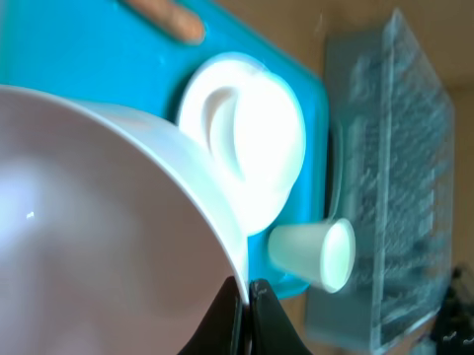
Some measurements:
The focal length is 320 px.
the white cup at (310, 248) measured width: 0.096 m
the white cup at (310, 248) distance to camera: 0.351 m
